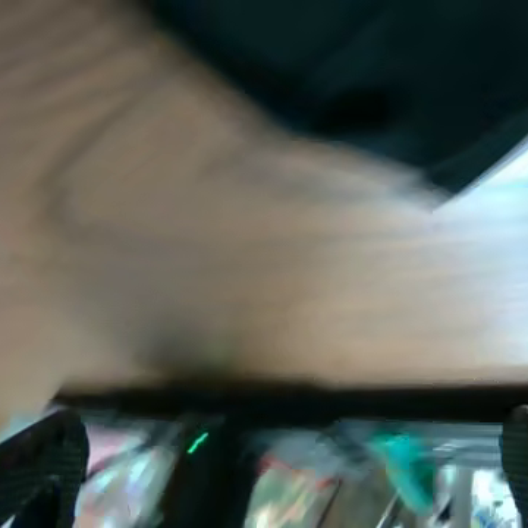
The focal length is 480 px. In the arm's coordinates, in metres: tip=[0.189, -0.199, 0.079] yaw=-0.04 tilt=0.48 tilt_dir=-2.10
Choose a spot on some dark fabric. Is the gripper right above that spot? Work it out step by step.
Dark fabric: pixel (420, 79)
Where the gripper would land: (361, 157)
Error right in the picture ≈ 0.013 m
Error up in the picture ≈ 0.030 m
Picture right, in the arm's axes = (cos(yaw), sin(yaw)) = (cos(-0.04), sin(-0.04)) = (0.999, -0.040)
Picture up, in the arm's axes = (-sin(yaw), cos(yaw)) = (0.040, 0.999)
Move = error right × picture right + error up × picture up = 0.013 × (0.999, -0.040) + 0.030 × (0.040, 0.999) = (0.014, 0.029) m
Target = tip + move = (0.189, -0.199) + (0.014, 0.029) = (0.203, -0.170) m
Length of the move = √(0.014² + 0.029²) = 0.032 m
Lined up (within 0.02 m)? 0.032 ≥ 0.02, so no
